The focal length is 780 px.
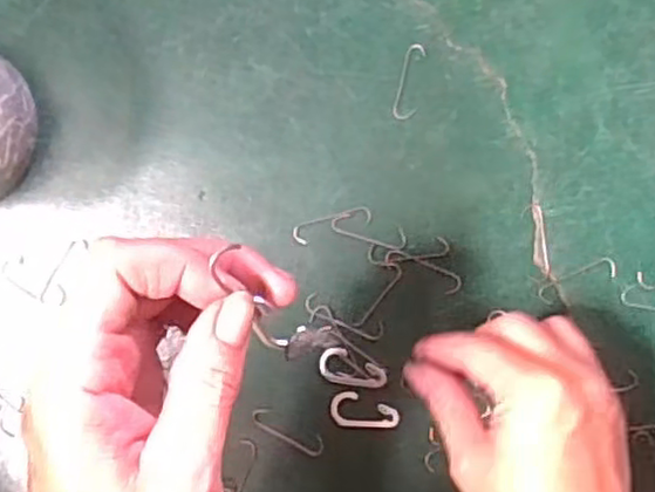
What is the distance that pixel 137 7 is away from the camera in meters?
0.450

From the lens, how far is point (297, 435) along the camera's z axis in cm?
42.4

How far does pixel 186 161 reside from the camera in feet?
1.455

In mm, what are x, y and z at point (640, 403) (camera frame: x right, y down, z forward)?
(162, 82, 403)

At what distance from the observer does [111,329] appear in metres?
0.221

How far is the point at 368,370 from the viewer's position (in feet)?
1.372

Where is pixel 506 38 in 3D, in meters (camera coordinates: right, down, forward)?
(0.098, -0.114, 0.425)

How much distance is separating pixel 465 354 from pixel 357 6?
21.1 centimetres

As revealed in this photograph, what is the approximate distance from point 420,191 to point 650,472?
18.8 cm

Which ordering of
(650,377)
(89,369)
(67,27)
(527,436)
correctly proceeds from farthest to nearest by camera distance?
(67,27) → (650,377) → (527,436) → (89,369)

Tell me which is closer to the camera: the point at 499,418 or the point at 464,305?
the point at 499,418

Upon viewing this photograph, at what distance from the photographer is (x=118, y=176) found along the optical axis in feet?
1.465

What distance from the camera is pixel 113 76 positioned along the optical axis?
44.9cm

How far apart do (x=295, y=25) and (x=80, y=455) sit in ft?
0.964

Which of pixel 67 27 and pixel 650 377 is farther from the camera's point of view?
pixel 67 27

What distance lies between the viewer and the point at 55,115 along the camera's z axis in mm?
454

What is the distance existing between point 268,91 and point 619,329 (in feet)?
0.753

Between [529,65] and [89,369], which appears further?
[529,65]

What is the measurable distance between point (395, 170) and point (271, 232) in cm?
7.6

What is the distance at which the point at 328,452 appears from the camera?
422mm

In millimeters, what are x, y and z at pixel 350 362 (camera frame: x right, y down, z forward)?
(13, 63, 421)

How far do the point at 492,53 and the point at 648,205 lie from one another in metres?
0.116

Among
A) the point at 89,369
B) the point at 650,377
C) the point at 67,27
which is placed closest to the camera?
the point at 89,369
